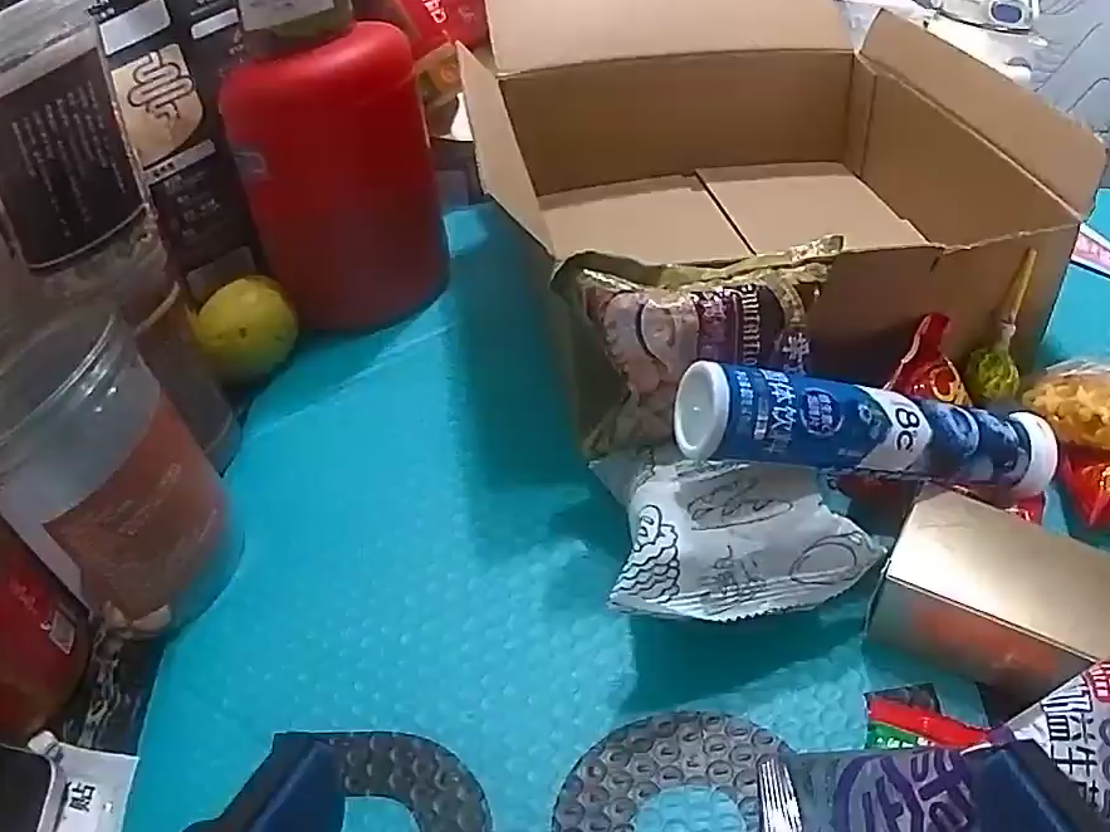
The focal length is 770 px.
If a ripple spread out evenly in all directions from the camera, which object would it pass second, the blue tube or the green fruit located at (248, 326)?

The green fruit

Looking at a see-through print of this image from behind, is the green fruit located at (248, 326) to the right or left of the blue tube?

Right

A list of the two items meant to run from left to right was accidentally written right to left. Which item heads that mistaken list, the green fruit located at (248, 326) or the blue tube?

The blue tube

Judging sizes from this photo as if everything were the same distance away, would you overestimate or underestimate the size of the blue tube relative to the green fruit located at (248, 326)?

Overestimate

